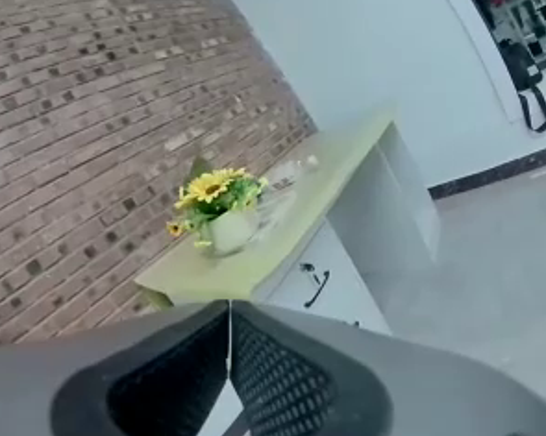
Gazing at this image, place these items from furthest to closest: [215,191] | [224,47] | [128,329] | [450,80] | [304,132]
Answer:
[304,132] → [224,47] → [450,80] → [215,191] → [128,329]

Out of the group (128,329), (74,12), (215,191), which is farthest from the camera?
(74,12)

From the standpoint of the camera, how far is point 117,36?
93.5 centimetres

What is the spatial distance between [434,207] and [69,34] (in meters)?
1.907

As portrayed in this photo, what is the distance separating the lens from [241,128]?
4.375 ft

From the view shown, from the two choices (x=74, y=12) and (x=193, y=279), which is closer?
(x=193, y=279)

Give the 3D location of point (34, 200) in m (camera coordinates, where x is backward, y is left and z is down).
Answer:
(-0.685, 0.735, -0.028)

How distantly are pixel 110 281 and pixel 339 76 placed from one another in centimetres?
156.2

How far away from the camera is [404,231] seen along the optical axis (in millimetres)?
1223

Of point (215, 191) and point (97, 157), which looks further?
point (97, 157)

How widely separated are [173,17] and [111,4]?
0.333m

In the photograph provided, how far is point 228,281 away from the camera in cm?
50.5

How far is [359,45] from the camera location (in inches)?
52.90

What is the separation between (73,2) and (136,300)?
127.9 cm

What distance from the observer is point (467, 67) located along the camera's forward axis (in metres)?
1.143

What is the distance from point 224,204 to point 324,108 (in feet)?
4.526

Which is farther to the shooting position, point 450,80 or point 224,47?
point 224,47

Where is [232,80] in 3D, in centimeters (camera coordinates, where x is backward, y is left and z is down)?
(-135.8, 20.5, -73.3)

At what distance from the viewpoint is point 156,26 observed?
107.9 centimetres

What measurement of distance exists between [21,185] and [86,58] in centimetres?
57.7

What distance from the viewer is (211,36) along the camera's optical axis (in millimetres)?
1316

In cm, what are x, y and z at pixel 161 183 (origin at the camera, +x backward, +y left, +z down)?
(-100.1, 42.0, -12.3)

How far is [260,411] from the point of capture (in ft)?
0.295
